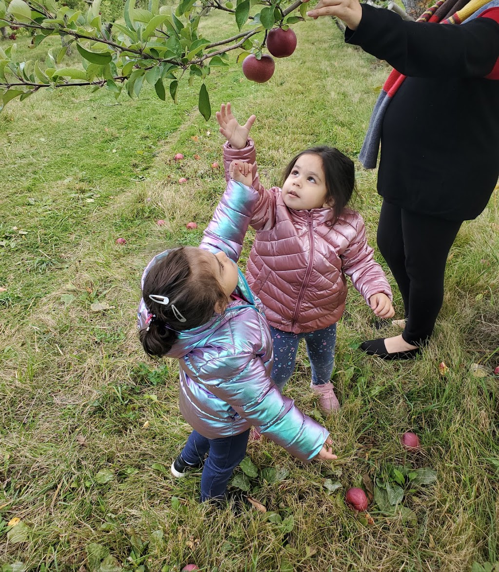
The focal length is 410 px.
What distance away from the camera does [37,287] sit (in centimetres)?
317

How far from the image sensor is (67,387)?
237cm

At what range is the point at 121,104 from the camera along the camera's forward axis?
759 centimetres

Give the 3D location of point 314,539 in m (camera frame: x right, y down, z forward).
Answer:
(0.26, 1.00, 1.63)

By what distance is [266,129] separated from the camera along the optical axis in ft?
17.8

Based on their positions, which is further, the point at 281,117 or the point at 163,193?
the point at 281,117

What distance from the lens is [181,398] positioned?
1586 millimetres

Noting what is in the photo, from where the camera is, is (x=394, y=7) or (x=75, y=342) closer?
(x=394, y=7)

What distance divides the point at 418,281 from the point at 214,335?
108 centimetres

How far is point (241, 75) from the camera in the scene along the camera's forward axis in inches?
339

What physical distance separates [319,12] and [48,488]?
2.11 meters

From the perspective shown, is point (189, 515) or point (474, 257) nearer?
point (189, 515)

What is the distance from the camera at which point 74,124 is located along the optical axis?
663 cm

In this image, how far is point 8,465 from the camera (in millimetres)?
1980

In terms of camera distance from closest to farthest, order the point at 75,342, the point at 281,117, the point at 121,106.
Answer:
the point at 75,342 → the point at 281,117 → the point at 121,106

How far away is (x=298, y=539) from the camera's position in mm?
1609

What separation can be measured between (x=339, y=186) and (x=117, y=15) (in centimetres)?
1654

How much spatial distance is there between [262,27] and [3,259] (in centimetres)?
329

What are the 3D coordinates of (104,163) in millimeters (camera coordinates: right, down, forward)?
(-1813, -1527, 5137)

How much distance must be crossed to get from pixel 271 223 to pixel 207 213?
2174mm

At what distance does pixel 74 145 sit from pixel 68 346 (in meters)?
4.17

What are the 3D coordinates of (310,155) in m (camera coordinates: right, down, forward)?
(0.25, -0.52, 1.65)

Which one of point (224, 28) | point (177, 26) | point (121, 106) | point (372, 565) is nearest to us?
point (177, 26)
